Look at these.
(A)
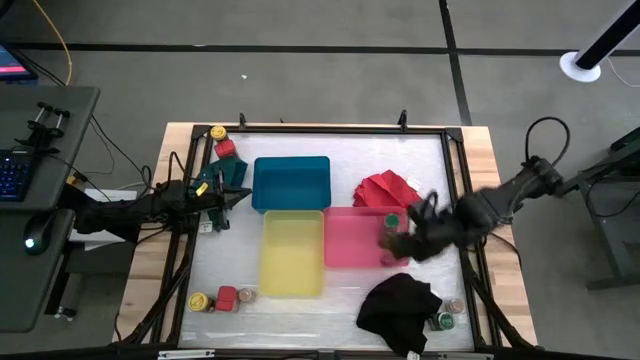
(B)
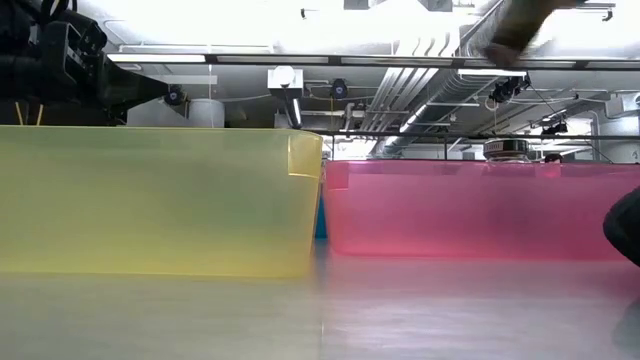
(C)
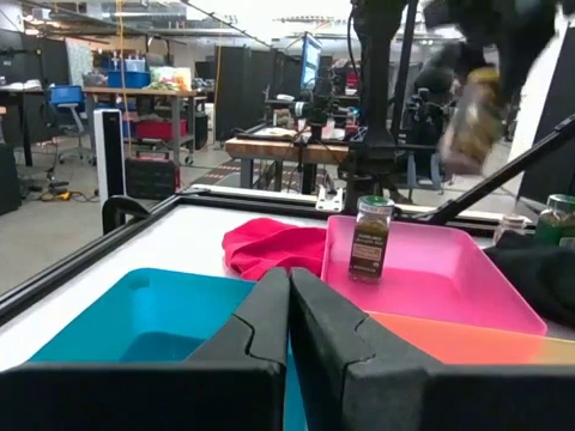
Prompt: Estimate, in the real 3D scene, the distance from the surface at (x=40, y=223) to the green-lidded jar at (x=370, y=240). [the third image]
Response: 3.17m.

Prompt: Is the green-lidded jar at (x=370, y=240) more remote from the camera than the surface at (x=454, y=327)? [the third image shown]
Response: Yes.

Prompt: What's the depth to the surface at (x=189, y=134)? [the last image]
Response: 4.37m.

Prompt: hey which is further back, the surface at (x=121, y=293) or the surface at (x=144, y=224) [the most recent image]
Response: The surface at (x=144, y=224).

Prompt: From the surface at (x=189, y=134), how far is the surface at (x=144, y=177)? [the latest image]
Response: 1.12m.

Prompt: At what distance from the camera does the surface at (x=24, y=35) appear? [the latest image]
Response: 3.93m.

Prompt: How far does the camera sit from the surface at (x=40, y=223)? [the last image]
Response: 2.91m.

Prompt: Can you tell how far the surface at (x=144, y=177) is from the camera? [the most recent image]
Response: 3.43m.

